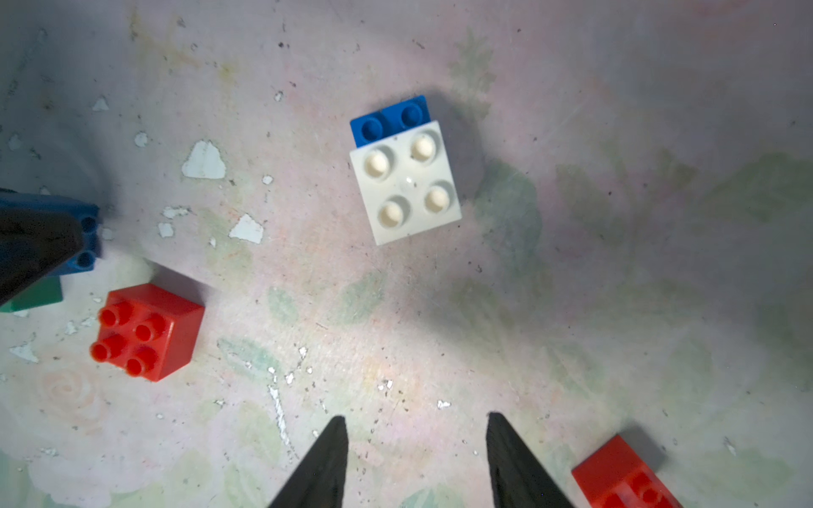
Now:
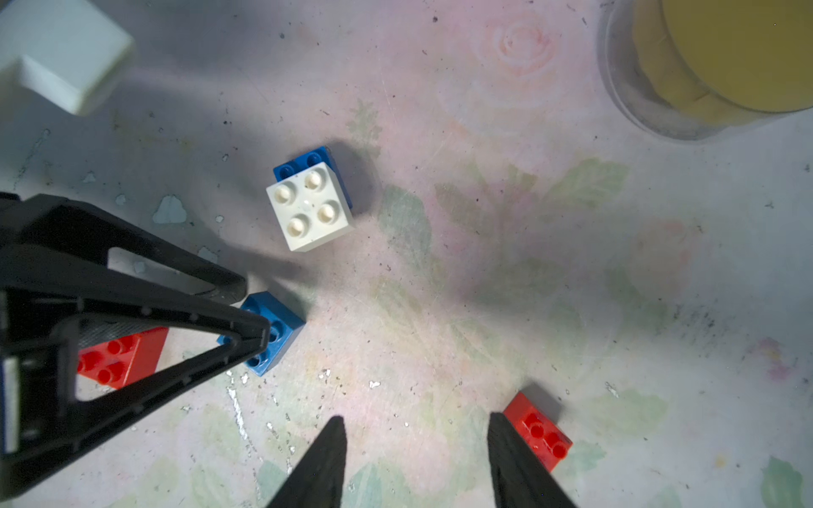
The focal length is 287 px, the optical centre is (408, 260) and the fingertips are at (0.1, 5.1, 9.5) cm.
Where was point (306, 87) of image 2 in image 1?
[397, 3]
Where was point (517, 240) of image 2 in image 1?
[651, 253]
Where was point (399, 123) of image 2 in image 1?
[520, 72]
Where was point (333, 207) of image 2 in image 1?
[446, 192]
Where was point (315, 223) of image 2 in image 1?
[416, 211]
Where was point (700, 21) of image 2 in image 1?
out of view
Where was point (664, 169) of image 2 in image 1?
out of view
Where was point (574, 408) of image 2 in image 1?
[679, 461]
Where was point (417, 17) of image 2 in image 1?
out of view
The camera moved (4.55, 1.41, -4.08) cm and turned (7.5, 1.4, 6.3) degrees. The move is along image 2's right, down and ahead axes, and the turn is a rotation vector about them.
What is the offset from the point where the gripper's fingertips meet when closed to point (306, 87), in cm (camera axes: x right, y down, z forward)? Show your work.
Match in image 1: (397, 3)
Lens distortion: small
Corrected for the turn = (397, 3) rotated by (-7.5, -1.4, -6.3) degrees = (368, 66)
Disparity in x = 368 - 306 = 62 px
Pixels from centre = 368 - 408 = -40 px
Depth = (focal length * move right - pixels from centre * move ahead) / disparity = (287 * 4.55 - (-40) * (-4.08)) / 62 = (1305.85 - 163.2) / 62 = 1142.65 / 62 = 18.4 cm
Right of the camera: about -6.6 cm
Down from the camera: about -10.4 cm
Offset = (right, down, depth) - fingertips = (-6.6, -10.4, 18.4) - (0.1, 5.1, 9.5) = (-6.7, -15.5, 8.9) cm
Between the fingers? no
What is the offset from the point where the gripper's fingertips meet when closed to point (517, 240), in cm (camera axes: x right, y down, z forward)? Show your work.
Match in image 1: (651, 253)
Lens distortion: small
Corrected for the turn = (651, 253) rotated by (-7.5, -1.4, -6.3) degrees = (639, 265)
Disparity in x = 639 - 517 = 122 px
Pixels from centre = 639 - 408 = 231 px
Depth = (focal length * move right - pixels from centre * move ahead) / disparity = (287 * 4.55 - 231 * (-4.08)) / 122 = (1305.85 - (-942.48)) / 122 = 2248.33 / 122 = 18.4 cm
Right of the camera = (x - centre x) * depth / focal length = (517 - 408) * 18.4 / 287 = 7.0 cm
Down from the camera = (y - centre y) * depth / focal length = (240 - 260) * 18.4 / 287 = -1.3 cm
Offset = (right, down, depth) - fingertips = (7.0, -1.3, 18.4) - (0.1, 5.1, 9.5) = (6.9, -6.4, 8.9) cm
Between the fingers? no
